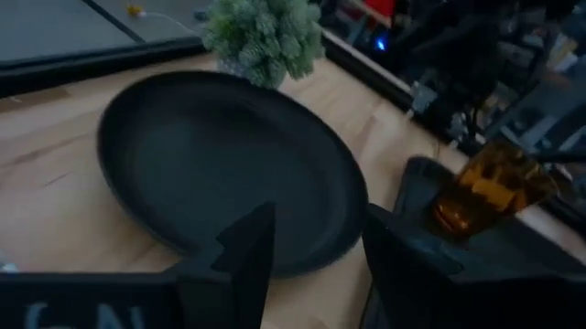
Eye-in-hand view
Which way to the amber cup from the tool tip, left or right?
right
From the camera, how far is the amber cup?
32.6 cm
